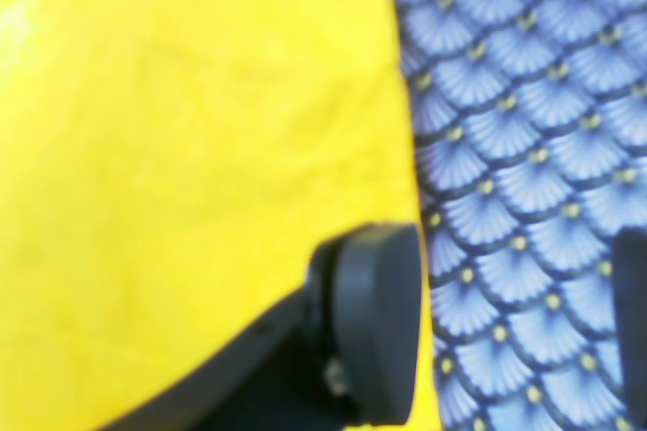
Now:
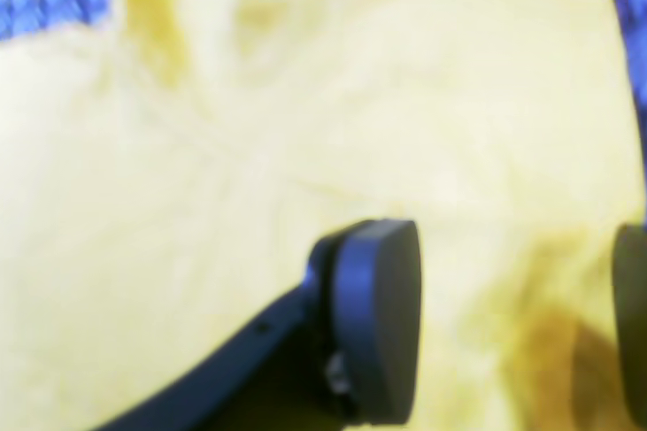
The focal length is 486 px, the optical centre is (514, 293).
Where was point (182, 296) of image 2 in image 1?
[60, 124]
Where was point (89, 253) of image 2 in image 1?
out of view
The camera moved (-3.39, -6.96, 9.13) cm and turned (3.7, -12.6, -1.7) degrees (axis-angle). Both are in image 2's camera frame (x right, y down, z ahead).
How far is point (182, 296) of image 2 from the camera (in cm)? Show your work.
Same point in image 1: (60, 124)
Lens distortion: too large to triangulate
Estimated depth ≈ 17.7 cm
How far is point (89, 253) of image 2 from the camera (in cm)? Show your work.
Same point in image 1: out of view, so can't triangulate
Estimated depth ≈ 19.2 cm
